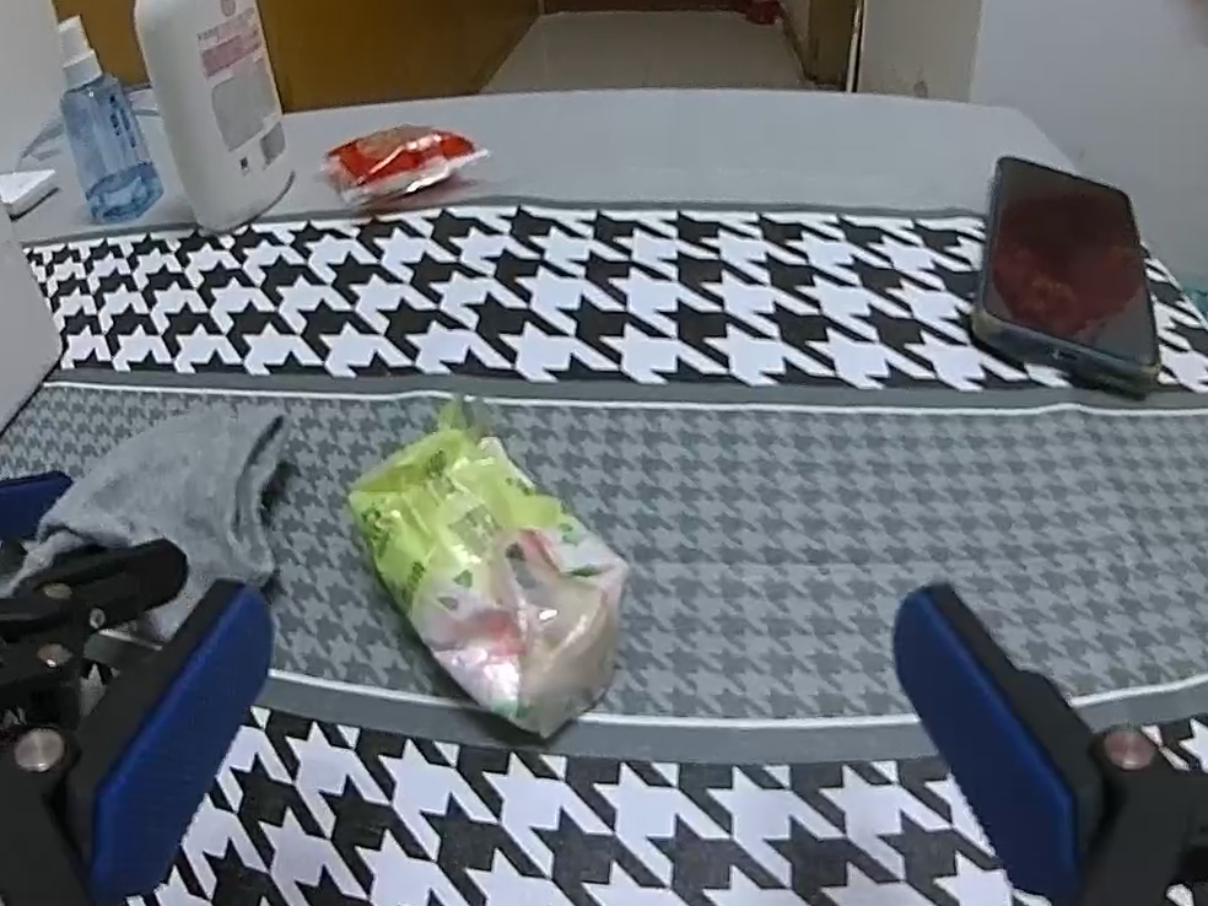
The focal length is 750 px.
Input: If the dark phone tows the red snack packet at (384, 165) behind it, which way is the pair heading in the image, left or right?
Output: right
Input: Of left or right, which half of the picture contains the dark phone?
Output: right
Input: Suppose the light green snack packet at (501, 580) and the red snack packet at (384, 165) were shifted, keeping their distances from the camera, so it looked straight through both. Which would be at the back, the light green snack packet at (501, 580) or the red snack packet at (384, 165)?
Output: the red snack packet
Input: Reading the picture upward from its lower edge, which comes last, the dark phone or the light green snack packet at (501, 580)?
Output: the dark phone
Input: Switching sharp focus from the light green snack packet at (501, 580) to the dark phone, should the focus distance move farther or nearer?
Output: farther
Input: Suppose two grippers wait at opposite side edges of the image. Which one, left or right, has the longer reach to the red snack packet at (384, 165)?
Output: right
